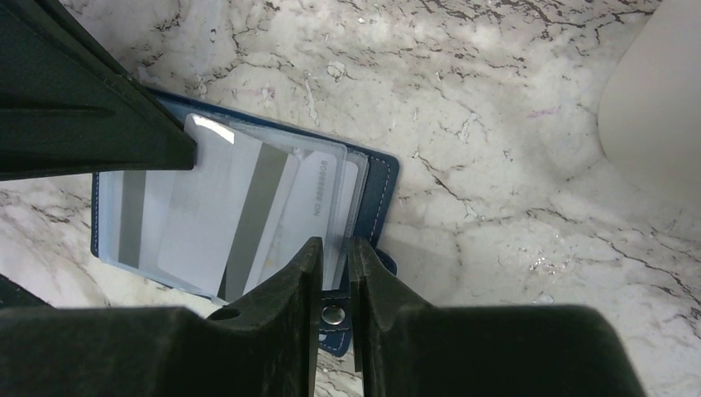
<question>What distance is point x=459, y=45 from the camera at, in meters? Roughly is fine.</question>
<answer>About 0.13 meters</answer>
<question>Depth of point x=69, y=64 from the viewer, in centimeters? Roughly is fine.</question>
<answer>About 12 centimeters</answer>
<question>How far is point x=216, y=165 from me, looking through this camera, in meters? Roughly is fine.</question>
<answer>About 0.16 meters</answer>
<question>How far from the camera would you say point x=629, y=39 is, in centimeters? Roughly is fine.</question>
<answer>About 12 centimeters</answer>
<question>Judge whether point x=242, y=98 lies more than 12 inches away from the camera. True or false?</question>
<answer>False</answer>
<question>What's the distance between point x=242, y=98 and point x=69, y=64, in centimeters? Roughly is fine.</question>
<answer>About 6 centimeters</answer>
